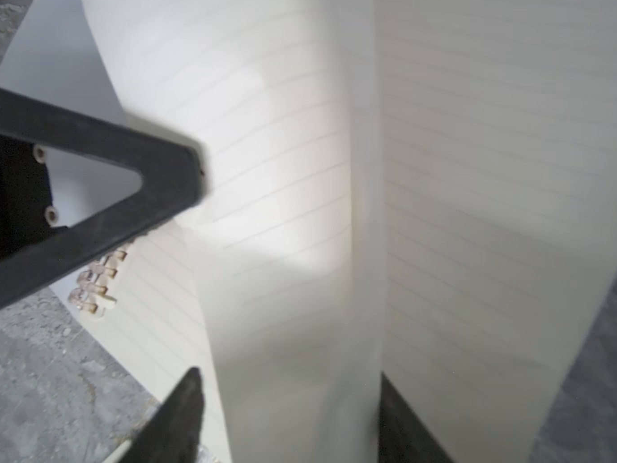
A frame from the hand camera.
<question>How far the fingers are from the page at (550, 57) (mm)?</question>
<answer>152</answer>
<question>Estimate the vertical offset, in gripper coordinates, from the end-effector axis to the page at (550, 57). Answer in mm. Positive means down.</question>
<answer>-86</answer>
